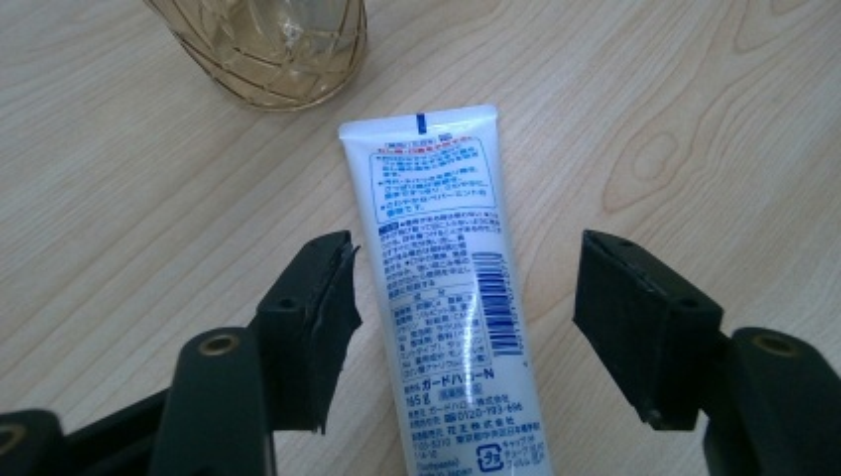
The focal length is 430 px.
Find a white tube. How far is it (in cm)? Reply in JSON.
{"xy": [451, 298], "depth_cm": 12.7}
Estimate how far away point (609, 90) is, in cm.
18.0
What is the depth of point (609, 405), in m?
0.146
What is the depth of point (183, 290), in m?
0.160
